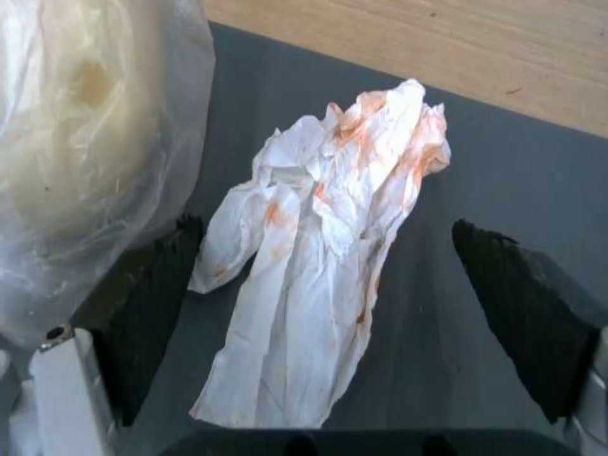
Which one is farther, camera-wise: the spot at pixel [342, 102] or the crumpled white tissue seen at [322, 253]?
The spot at pixel [342, 102].
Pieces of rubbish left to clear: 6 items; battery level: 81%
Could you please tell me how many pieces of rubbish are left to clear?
6 items
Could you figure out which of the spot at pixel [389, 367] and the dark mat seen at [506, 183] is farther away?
The dark mat seen at [506, 183].
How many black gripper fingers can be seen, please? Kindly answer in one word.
Two
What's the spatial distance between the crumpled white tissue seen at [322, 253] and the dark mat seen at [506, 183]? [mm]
114 mm.
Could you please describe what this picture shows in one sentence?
A crumpled white tissue with orange-red stains lies on a dark grey surface between two black gripper fingers, with a clear plastic bag holding something pale at the left and a wooden surface at the top.
